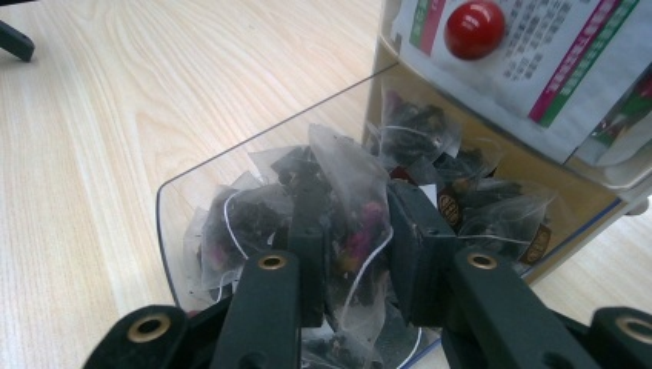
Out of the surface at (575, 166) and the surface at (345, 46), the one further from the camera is the surface at (345, 46).
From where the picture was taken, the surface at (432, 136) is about 17.0 centimetres away.
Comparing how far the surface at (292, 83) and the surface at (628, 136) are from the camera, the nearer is the surface at (628, 136).
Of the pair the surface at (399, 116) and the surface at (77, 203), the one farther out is the surface at (77, 203).
